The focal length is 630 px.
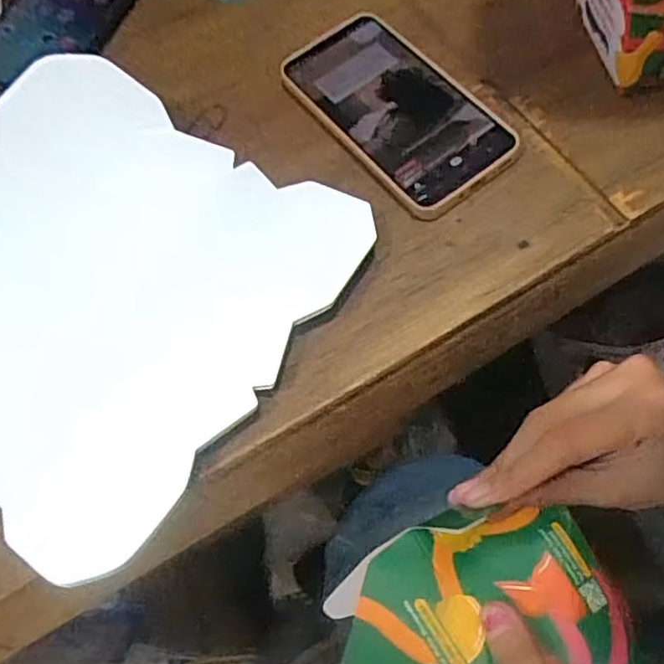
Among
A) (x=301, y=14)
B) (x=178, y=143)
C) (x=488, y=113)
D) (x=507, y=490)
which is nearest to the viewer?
(x=507, y=490)

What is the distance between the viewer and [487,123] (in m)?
0.38

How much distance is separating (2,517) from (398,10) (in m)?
0.39

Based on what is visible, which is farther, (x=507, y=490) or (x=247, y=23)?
(x=247, y=23)

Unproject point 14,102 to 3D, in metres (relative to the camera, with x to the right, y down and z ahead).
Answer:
(-0.175, -0.131, 0.423)

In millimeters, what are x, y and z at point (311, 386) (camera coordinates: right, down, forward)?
(-7, 30, 343)

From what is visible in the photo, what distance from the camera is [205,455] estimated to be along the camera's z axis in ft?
1.10

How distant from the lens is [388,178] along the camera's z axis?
15.12 inches

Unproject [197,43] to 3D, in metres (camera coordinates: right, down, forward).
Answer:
(-0.088, -0.205, 0.497)

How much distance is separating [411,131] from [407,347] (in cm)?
14.0

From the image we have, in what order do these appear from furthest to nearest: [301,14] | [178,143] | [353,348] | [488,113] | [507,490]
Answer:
1. [301,14]
2. [178,143]
3. [488,113]
4. [353,348]
5. [507,490]

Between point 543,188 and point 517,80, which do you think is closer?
point 543,188

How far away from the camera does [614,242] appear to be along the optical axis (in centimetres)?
34.0

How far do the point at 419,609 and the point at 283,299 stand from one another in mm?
200

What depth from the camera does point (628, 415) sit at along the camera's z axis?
232 millimetres

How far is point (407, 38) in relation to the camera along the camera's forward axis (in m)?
0.43

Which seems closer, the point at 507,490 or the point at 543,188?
the point at 507,490

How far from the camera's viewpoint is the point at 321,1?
474 mm

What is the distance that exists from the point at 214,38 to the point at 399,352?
0.972 ft

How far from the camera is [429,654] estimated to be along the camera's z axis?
0.23 meters

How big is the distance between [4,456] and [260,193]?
0.662 ft

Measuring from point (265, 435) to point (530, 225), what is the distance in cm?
18.8

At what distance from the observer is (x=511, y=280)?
0.34 m
